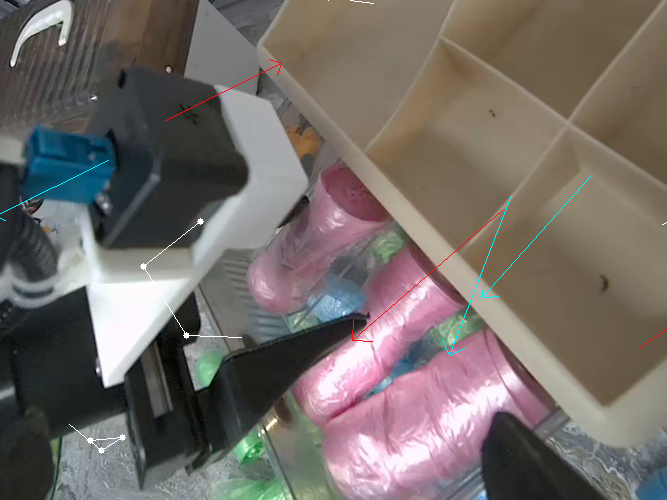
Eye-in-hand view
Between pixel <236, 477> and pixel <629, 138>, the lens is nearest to pixel <629, 138>.
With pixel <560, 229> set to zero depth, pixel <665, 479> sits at 14.8 centimetres.
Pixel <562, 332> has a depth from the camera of 16.0 centimetres.
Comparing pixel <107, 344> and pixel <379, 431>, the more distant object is pixel <379, 431>.
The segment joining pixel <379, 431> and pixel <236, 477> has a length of 30.9 centimetres.
